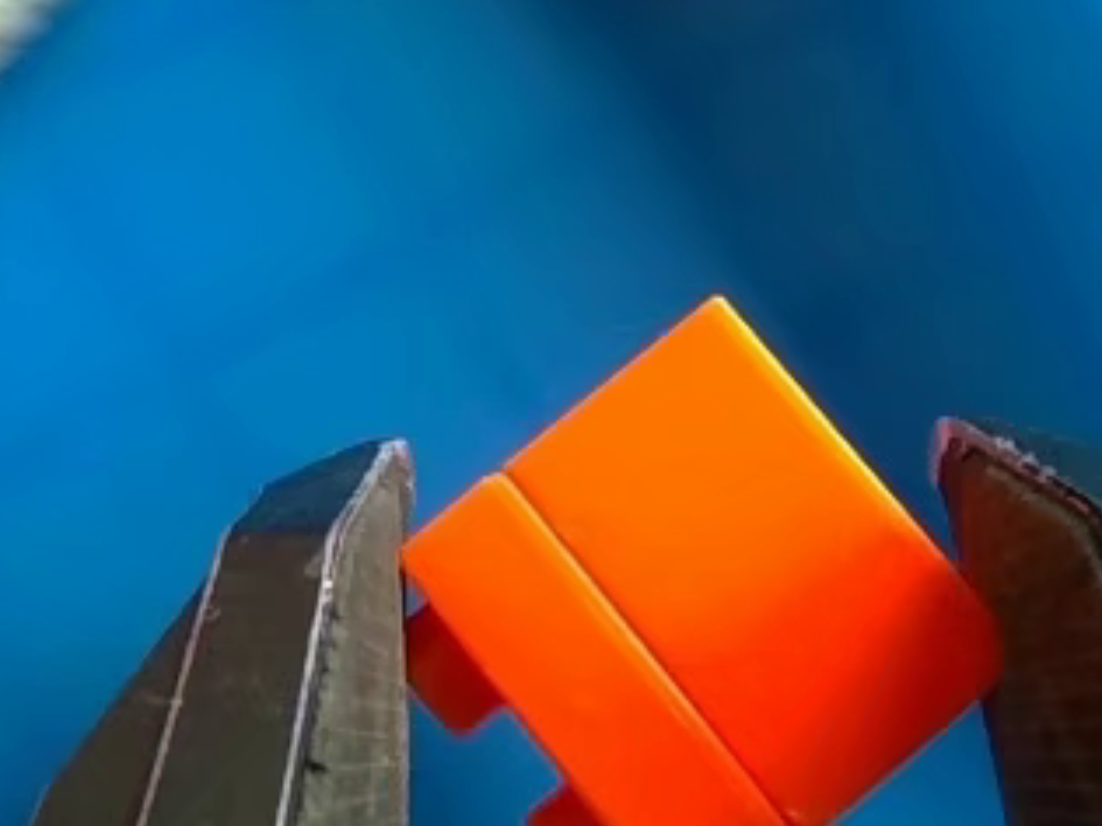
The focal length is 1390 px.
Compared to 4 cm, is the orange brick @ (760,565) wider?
No
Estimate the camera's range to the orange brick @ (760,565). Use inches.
The depth is 3.7 in.
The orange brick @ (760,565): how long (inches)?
Looks like 1.3 in.
